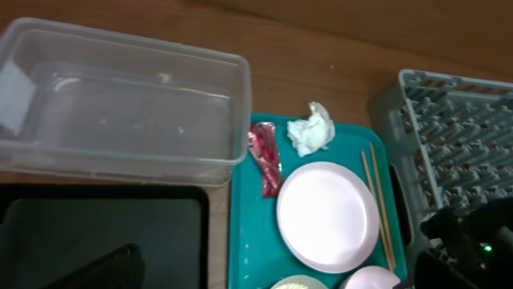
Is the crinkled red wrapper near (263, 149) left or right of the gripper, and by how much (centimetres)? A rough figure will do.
left: 3
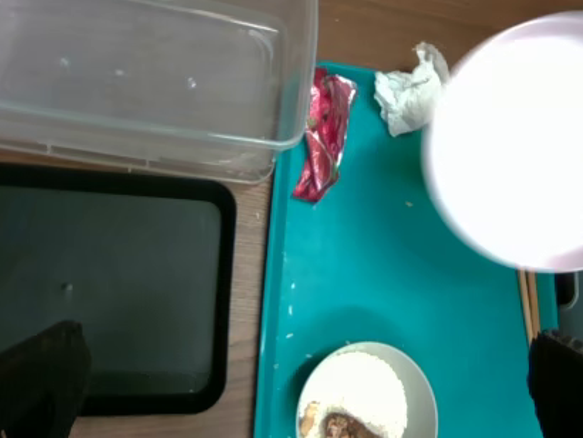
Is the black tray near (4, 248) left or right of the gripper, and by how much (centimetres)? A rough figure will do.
left: 25
